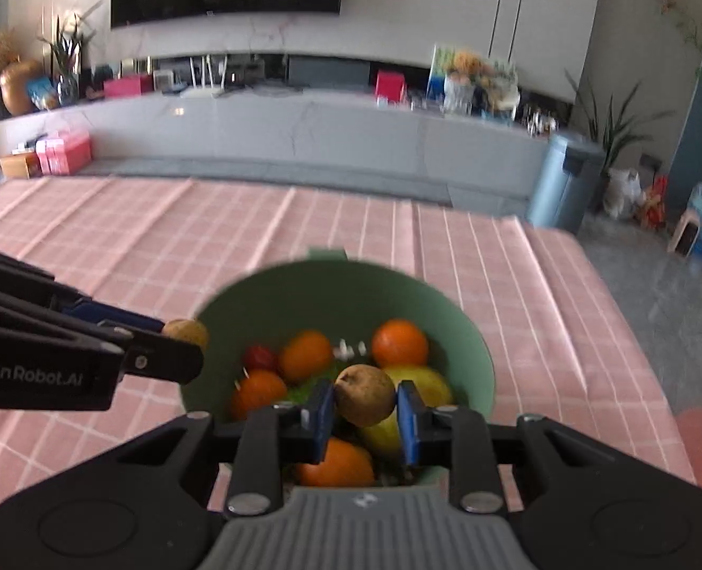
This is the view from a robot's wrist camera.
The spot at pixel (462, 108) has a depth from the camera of 161.7 centimeters.
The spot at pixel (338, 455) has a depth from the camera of 20.3 centimeters.
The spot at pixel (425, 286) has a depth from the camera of 29.2 centimeters.
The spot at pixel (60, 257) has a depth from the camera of 41.0 centimeters.
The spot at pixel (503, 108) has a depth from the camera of 160.2 centimeters.
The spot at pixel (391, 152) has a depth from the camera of 166.5 centimeters.
